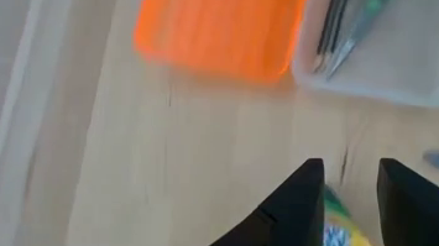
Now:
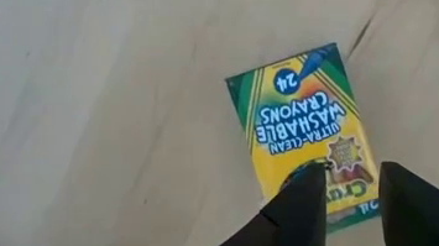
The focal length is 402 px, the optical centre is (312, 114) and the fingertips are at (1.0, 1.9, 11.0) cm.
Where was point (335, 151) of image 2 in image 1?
out of view
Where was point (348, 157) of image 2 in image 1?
out of view
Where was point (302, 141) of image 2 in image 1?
out of view
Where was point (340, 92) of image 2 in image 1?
[340, 218]
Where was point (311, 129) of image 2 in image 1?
out of view
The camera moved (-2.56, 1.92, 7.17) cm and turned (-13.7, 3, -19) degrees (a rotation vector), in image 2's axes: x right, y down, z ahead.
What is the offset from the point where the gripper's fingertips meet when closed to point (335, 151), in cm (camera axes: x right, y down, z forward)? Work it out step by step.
Same point in image 1: out of view, so can't triangulate
Depth ≈ 23.7 cm
Right of the camera = (x - centre x) · depth / focal length = (335 - 312) · 23.7 / 402 = 1.4 cm
Down from the camera = (y - centre y) · depth / focal length = (151 - 114) · 23.7 / 402 = 2.2 cm
Offset = (right, down, depth) - fingertips = (1.4, 2.2, 23.7) - (1.0, 1.9, 11.0) = (0.4, 0.3, 12.7) cm
Would closing now pinch that exact spot? no
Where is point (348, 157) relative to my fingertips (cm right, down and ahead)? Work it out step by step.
Same point in image 1: out of view, so can't triangulate
Depth ≈ 23.8 cm
Right of the camera = (x - centre x) · depth / focal length = (348 - 312) · 23.8 / 402 = 2.1 cm
Down from the camera = (y - centre y) · depth / focal length = (157 - 114) · 23.8 / 402 = 2.5 cm
Offset = (right, down, depth) - fingertips = (2.1, 2.5, 23.8) - (1.0, 1.9, 11.0) = (1.1, 0.6, 12.8) cm
Would closing now pinch that exact spot? no
